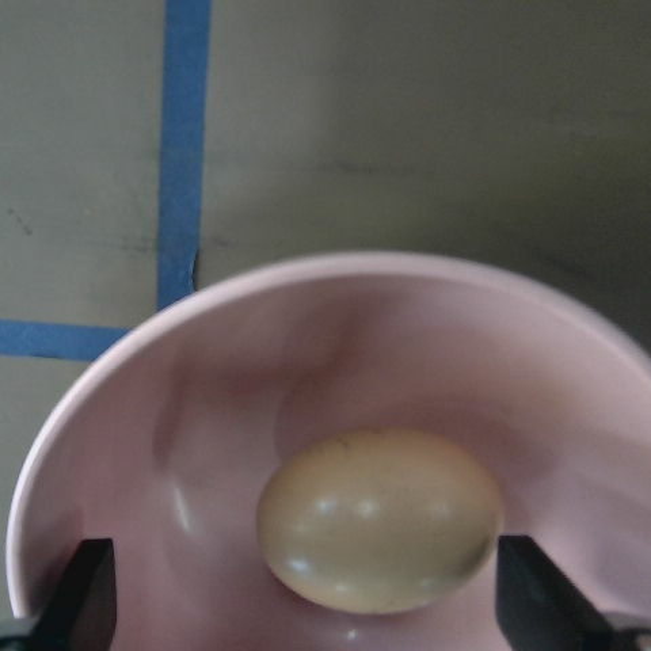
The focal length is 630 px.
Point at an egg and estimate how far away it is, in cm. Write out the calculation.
Location: (377, 521)
Edge pixels: (257, 521), (501, 521)
Size in the image = 501 − 257 = 244 px
True size ≈ 5.4 cm
Depth = focal length × true size ÷ size in the image = 630 × 5.4 ÷ 244 = 13.9 cm
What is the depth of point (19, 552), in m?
0.120
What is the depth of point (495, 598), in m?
0.148
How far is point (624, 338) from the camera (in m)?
0.162
